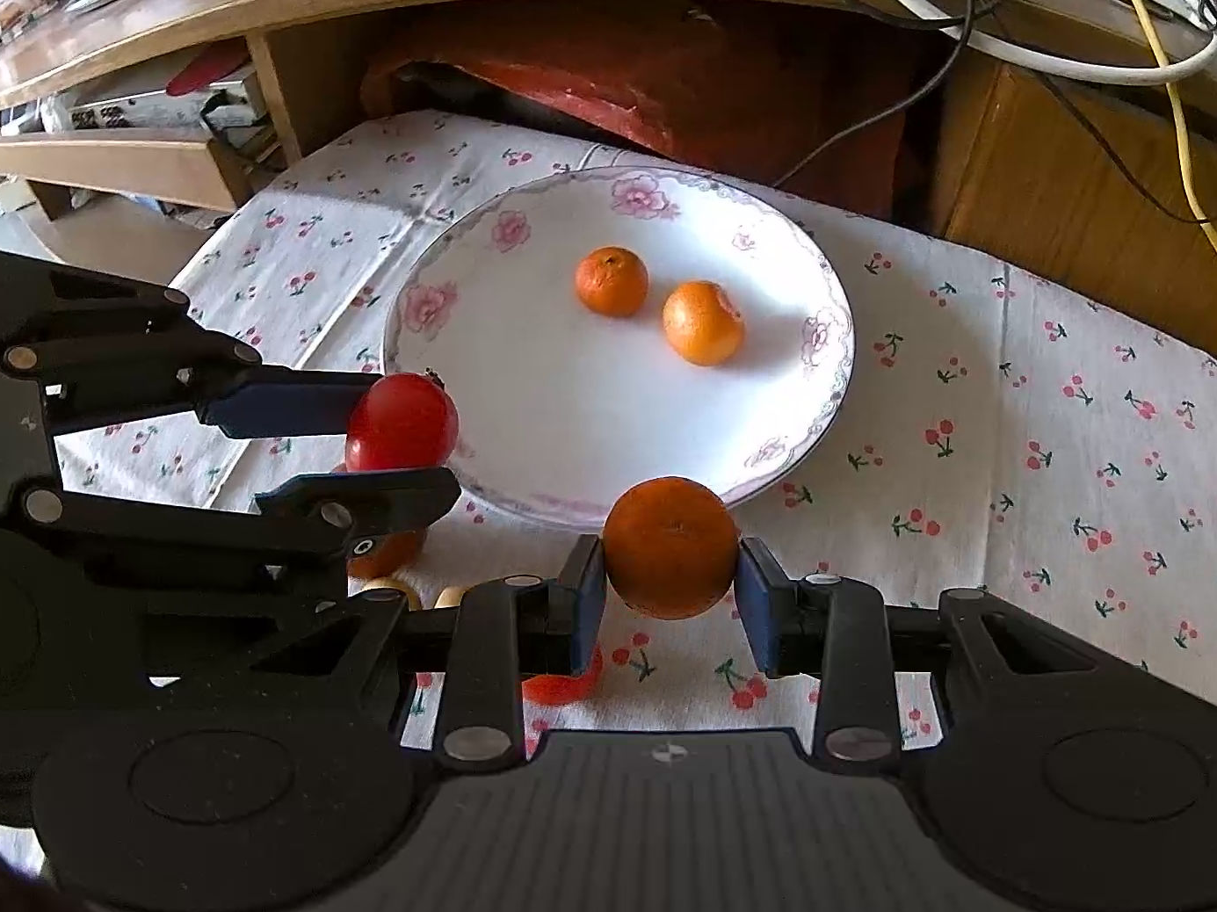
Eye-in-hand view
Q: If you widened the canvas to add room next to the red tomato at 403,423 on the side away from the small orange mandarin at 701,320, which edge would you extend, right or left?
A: Left
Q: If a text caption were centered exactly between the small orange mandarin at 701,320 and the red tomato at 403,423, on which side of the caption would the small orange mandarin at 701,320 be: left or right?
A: Right
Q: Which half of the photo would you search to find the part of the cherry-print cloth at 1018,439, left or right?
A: Right
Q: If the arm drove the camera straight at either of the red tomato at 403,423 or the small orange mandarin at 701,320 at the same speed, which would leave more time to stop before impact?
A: The small orange mandarin
